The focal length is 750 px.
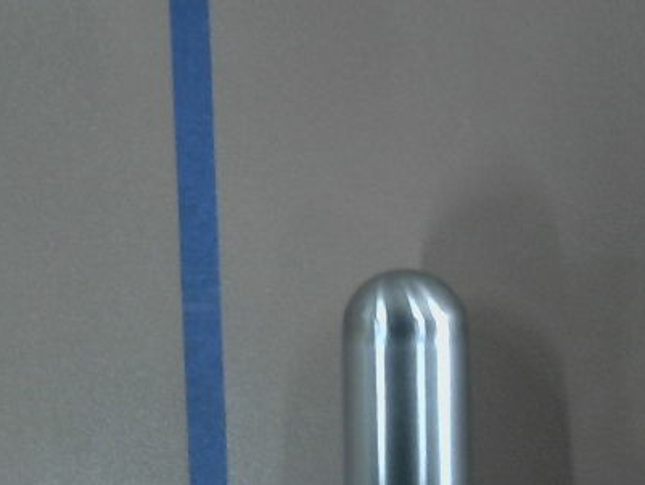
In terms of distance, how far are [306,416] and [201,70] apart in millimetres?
84

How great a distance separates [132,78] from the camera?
18.0cm

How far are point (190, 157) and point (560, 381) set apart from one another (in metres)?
0.098

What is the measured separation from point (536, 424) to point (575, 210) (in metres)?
0.047

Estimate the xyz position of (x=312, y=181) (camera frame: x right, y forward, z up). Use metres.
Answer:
(-0.002, 0.170, 0.014)

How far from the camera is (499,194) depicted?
15.9 cm

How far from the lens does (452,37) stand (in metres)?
0.160

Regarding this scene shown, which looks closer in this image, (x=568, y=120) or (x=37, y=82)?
(x=568, y=120)

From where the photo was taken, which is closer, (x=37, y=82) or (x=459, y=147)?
(x=459, y=147)

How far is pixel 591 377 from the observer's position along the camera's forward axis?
0.517 feet

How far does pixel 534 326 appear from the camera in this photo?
16.0cm

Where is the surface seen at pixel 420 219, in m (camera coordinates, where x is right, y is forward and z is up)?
(0.022, 0.164, 0.005)

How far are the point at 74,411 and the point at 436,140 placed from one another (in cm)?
11.1

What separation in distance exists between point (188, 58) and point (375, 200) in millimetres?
55

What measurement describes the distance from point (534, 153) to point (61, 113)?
113mm

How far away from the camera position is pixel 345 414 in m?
0.160

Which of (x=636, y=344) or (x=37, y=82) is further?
(x=37, y=82)

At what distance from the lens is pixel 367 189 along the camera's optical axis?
16.7cm

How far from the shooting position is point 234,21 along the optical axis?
0.565ft

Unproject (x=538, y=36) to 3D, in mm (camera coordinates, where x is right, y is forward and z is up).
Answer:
(45, 155, 43)

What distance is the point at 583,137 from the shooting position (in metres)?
0.154
